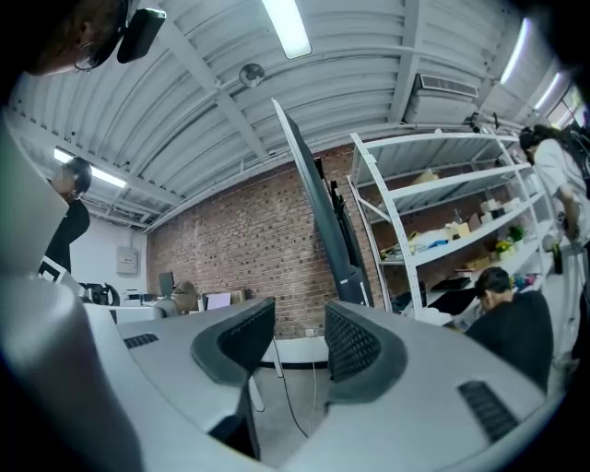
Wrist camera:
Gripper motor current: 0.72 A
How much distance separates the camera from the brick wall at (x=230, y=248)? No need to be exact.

Its depth is about 1.7 m.

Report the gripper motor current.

0.72 A

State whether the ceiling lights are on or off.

on

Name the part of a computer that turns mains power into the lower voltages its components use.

power supply unit

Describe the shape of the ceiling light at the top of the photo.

long and rectangular

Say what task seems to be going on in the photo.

The gripper is held open in a workspace without holding anything, while people are busy nearby.

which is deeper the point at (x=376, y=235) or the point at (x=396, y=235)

The point at (x=376, y=235), by depth.

